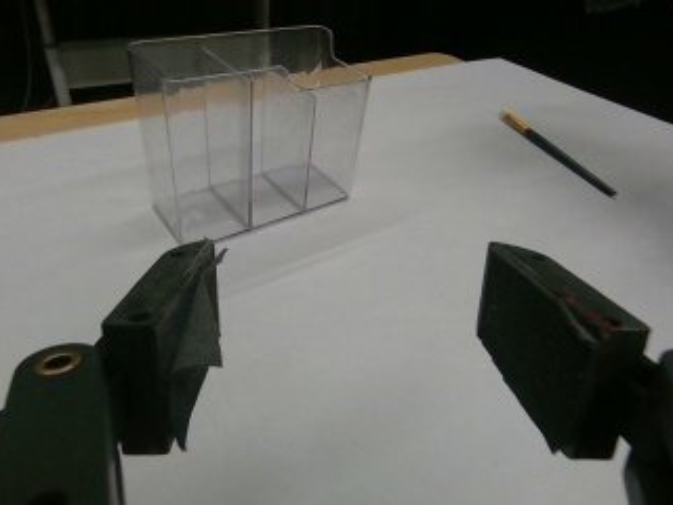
Which is closer to where the photo was taken from, the surface at (228, 57) or the pencil at (558, 154)?
the surface at (228, 57)

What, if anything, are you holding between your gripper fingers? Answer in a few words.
Nothing, the gripper is empty

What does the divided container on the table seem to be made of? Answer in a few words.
Clear plastic

With the surface at (358, 283) as zero, what's the depth of the surface at (409, 158)?
0.127 m

From where the camera sits, does the surface at (482, 70) lie nearer than the surface at (112, 146)? Return a boolean.
false

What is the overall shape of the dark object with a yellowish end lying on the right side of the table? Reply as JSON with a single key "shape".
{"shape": "long and thin"}

Guess how far the organiser at (249, 137) is from the lens.
0.242 m

